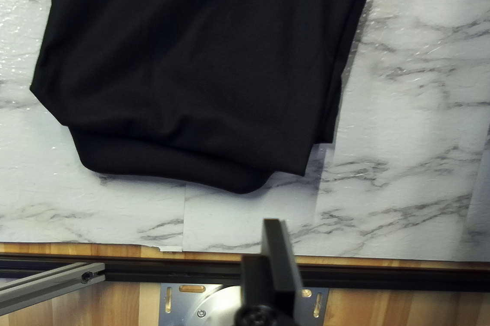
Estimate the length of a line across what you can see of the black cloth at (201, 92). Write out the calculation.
True span ≈ 27.7 cm
Endpoints: (33, 92), (340, 92)
Span in pixels = 340 − 33 = 307 px
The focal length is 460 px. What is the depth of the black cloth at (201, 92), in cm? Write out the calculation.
Depth = focal length × true span / span in pixels = 460 × 27.7 / 307 = 41.5 cm
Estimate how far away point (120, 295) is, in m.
0.485
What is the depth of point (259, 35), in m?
0.388
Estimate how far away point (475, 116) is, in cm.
46.4
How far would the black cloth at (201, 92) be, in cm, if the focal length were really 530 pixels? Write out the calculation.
Depth = focal length × true span / span in pixels = 530 × 27.7 / 307 = 47.8 cm
